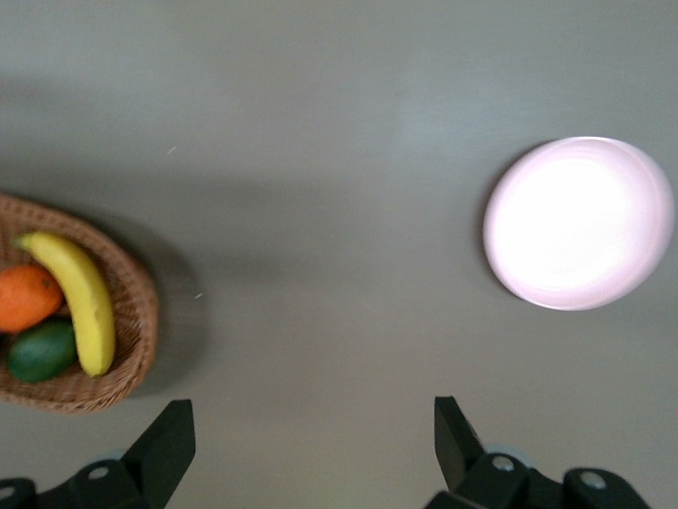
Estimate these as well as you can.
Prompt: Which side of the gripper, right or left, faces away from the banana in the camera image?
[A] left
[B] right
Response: [B] right

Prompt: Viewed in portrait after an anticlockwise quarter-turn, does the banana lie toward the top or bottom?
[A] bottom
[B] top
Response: [A] bottom

